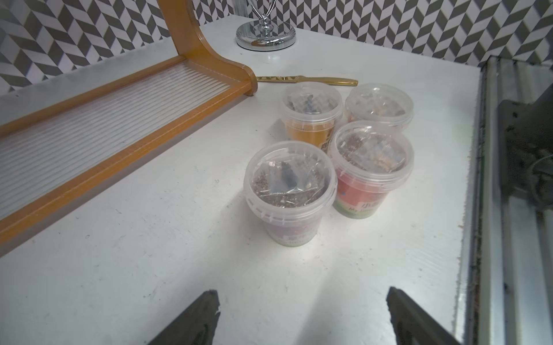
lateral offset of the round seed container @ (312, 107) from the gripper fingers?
2.0cm right.
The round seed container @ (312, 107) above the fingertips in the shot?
Yes.
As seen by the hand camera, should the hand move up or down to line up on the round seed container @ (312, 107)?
Up.
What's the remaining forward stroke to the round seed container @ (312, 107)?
15.4cm.
